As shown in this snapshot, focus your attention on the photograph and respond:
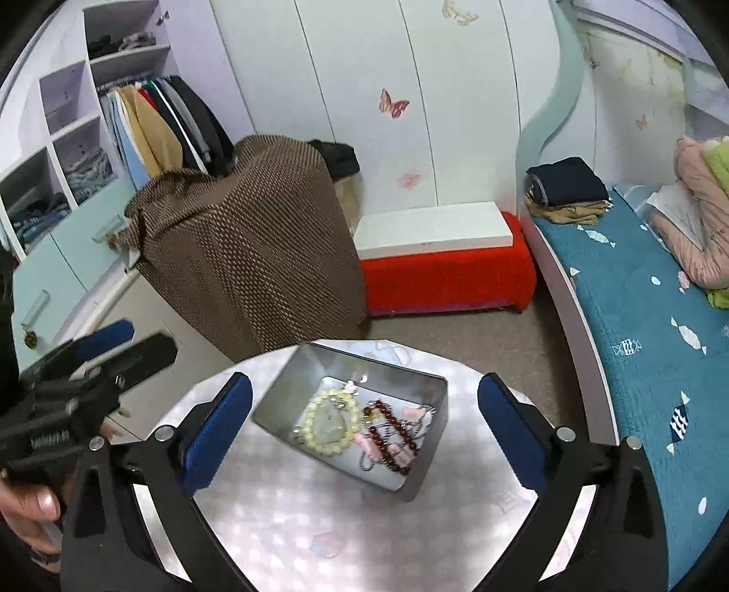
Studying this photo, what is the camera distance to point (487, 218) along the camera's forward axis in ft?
3.418

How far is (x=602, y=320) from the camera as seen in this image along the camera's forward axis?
525 millimetres

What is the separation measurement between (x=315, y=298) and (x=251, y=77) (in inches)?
40.56

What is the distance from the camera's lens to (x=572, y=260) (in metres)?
0.702

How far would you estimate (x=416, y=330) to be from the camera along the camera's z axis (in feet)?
3.988

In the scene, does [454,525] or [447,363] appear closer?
[454,525]

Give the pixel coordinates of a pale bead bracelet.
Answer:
(330, 421)

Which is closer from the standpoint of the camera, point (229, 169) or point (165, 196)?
point (165, 196)

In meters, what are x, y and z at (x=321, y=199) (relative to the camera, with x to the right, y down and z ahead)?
(-0.131, -0.301, 0.828)

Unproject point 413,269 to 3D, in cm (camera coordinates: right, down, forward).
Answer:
(18.7, -10.3, 104.8)

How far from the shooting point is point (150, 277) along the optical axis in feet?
2.338

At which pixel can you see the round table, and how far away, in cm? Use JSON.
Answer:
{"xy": [290, 514], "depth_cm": 19.7}

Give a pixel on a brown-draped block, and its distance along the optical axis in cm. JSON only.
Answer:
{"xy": [255, 255], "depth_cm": 58.8}

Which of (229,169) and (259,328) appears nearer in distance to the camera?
(259,328)

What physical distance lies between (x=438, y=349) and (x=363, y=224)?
634mm

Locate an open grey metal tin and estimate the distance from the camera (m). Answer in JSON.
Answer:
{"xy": [428, 436], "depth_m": 0.173}

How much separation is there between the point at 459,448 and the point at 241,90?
4.665ft

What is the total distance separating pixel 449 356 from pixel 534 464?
3.523 feet

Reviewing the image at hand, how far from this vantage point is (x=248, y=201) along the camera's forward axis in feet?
1.917

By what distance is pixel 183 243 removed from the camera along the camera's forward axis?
1.988ft

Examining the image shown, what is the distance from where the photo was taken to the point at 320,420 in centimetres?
26.4

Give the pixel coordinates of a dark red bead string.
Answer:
[392, 433]
